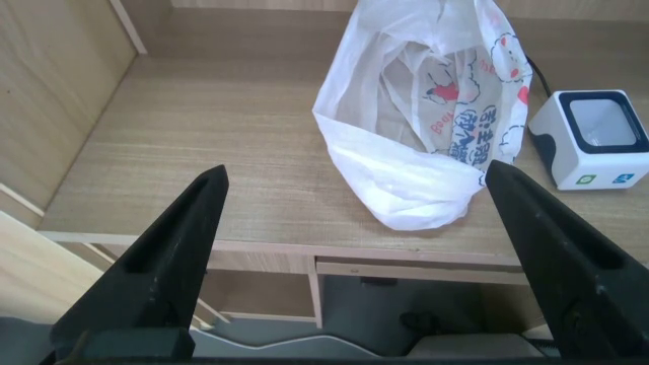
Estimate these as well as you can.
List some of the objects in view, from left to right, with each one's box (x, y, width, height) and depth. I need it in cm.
white plastic bag: [313, 0, 219, 230], 49.3 cm
white payment scanner box: [528, 90, 121, 100], 38.9 cm

